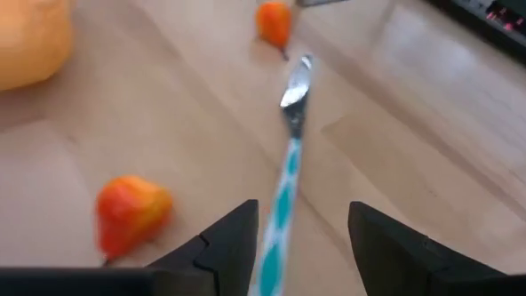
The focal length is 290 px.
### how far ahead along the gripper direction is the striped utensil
Looking down the gripper's axis, the fingertips are behind the striped utensil by 0.3 inches.

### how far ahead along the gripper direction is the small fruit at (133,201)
Looking down the gripper's axis, the fingertips are behind the small fruit at (133,201) by 0.3 inches.

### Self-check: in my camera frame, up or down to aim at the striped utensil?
Pointing the TCP at the striped utensil means moving it in the image down.

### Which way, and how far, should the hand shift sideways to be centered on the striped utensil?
Centering the tool tip on the striped utensil calls for a sideways translation of 0.7 inches left.

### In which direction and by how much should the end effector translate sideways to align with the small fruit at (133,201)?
The lateral move that lines the hand up with the small fruit at (133,201) is 2.8 inches left.

